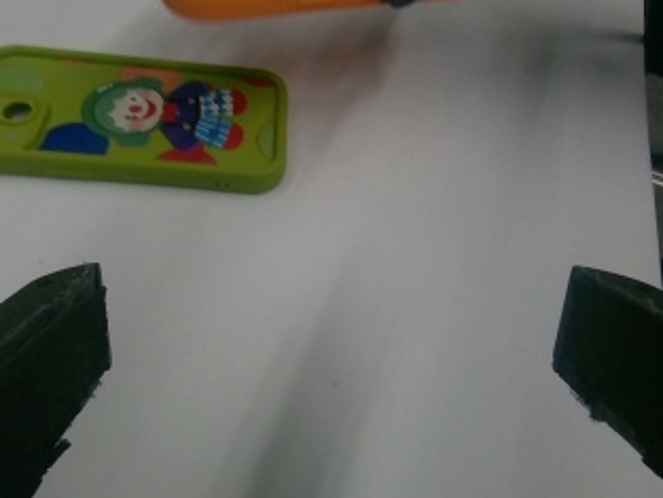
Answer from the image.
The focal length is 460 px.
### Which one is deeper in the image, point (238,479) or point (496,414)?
Point (496,414).

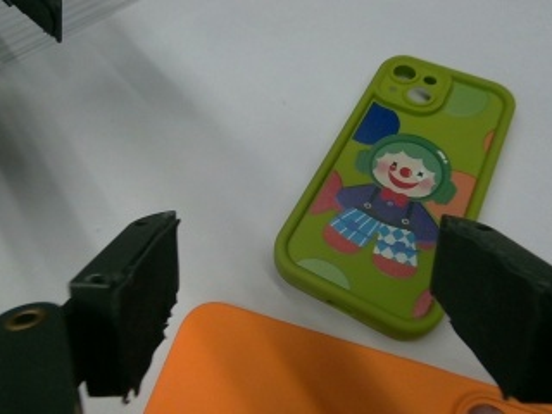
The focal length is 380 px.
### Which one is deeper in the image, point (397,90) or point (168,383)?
Point (397,90).

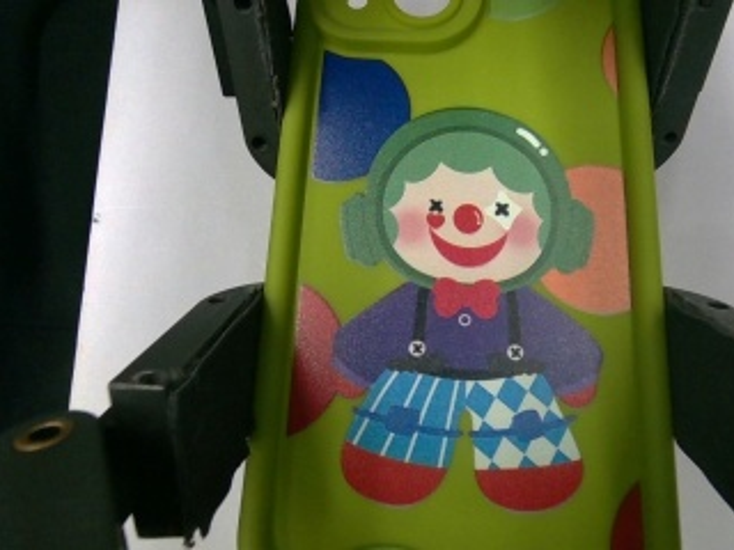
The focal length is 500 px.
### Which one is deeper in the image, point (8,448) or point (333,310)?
Point (333,310).

